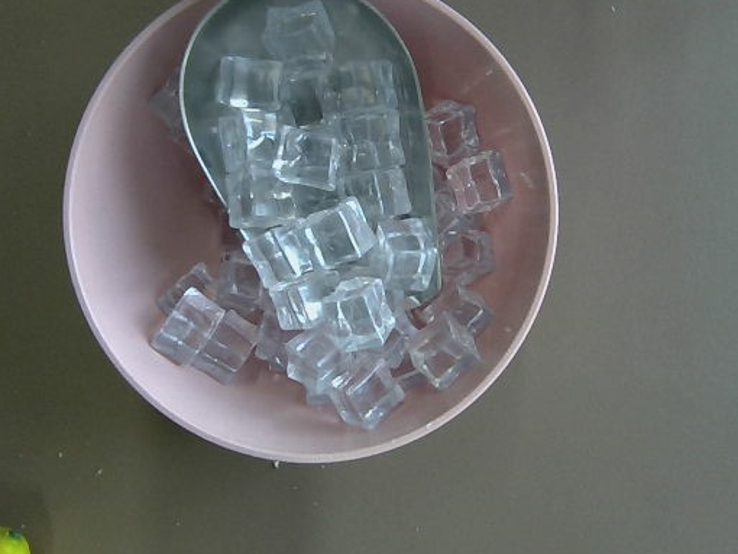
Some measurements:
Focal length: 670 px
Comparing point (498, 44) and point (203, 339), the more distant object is point (498, 44).
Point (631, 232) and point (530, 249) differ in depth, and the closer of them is point (530, 249).
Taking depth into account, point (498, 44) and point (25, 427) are 0.34 m apart.
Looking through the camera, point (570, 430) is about 0.36 m away.
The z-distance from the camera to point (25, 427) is 0.38 m.
